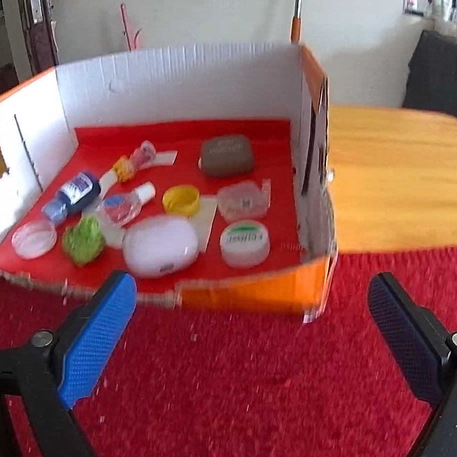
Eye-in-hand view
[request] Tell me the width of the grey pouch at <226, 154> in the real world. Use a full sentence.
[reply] Width-wise, the grey pouch at <226, 154> comes in at 2.0 in.
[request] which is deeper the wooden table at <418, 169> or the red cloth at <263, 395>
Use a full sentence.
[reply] Given the wooden table at <418, 169> and the red cloth at <263, 395>, the farther one from the lens is the wooden table.
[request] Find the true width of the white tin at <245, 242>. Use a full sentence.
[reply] A grasp on the white tin at <245, 242> requires a jaw opening of about 1.3 in.
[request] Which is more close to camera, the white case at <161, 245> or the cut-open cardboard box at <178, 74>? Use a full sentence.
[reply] Comparing how far the white case at <161, 245> and the cut-open cardboard box at <178, 74> are from the camera, the nearer is the white case.
